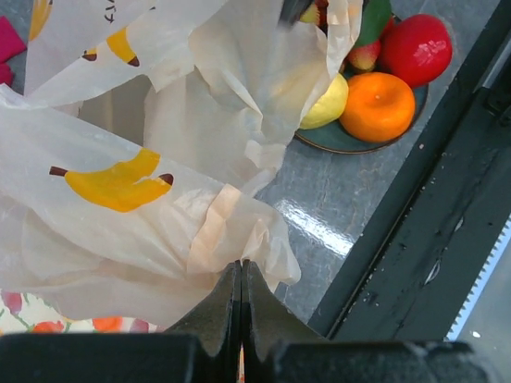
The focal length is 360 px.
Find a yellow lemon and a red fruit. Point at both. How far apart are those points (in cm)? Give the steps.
Yellow lemon: pixel (330, 106), depth ≈ 38.6 cm
Red fruit: pixel (417, 55), depth ≈ 39.4 cm
Gap across the image ≈ 11.5 cm
Depth gap = 39.4 - 38.6 = 0.8 cm
Total distance = √(gap across the image² + depth gap²) = √(11.5² + 0.8²) = 11.5 cm
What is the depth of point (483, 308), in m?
0.440
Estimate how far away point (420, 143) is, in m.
0.480
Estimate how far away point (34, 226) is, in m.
0.165
